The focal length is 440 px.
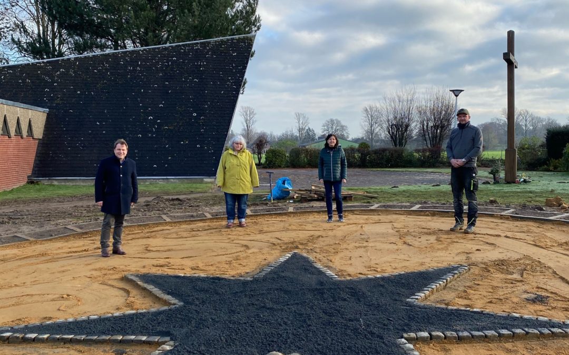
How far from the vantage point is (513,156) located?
17.2 m

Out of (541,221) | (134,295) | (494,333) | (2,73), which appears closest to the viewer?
(494,333)

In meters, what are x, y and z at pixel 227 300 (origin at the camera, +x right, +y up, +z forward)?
(-0.52, -1.13, 4.05)

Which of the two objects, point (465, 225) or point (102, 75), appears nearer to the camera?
point (465, 225)

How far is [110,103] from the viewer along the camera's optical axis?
20.4 metres

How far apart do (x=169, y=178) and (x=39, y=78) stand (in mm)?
8458

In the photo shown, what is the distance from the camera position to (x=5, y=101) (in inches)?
631

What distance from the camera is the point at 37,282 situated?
5.31 m

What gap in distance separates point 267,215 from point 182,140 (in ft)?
34.7

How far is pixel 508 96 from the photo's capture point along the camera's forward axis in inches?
664

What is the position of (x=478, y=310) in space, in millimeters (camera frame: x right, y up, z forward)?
(1698, -1166, 3834)

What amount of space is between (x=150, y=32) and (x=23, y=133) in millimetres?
12693

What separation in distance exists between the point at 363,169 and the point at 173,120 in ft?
57.5

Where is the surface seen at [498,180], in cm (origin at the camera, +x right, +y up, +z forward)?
(870, -13, 1784)

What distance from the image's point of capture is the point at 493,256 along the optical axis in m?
6.18

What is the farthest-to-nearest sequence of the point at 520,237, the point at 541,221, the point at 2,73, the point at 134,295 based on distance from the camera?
the point at 2,73 > the point at 541,221 > the point at 520,237 > the point at 134,295

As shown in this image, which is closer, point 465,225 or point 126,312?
point 126,312

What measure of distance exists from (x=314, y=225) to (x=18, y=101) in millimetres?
17238

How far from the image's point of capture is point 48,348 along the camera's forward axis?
3381 millimetres

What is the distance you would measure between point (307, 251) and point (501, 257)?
8.92ft

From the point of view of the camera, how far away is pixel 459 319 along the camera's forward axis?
362 centimetres

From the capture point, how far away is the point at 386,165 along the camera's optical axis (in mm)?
35625

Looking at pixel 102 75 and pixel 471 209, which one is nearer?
pixel 471 209
